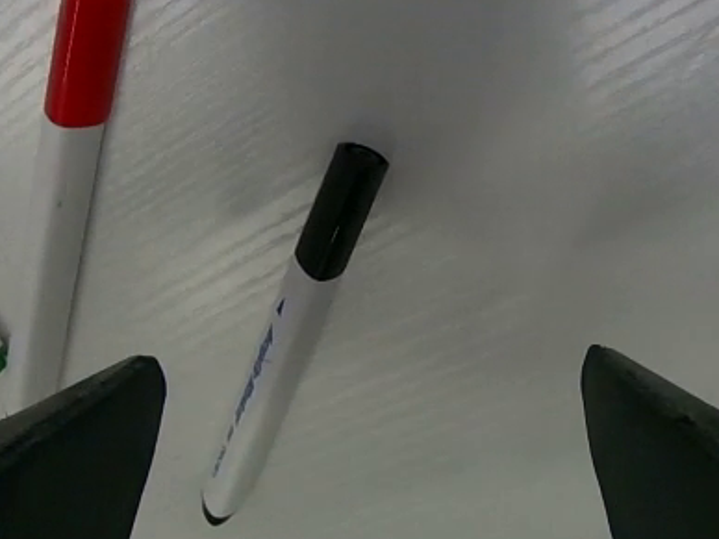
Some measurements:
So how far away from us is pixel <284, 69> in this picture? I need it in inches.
approx. 6.2in
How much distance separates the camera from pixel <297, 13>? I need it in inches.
approx. 5.9in
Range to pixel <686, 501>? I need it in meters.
approx. 0.095m
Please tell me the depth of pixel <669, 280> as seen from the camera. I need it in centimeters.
approx. 17.6cm
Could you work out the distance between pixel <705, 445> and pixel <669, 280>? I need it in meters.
approx. 0.093m
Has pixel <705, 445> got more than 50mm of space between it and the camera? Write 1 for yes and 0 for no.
1
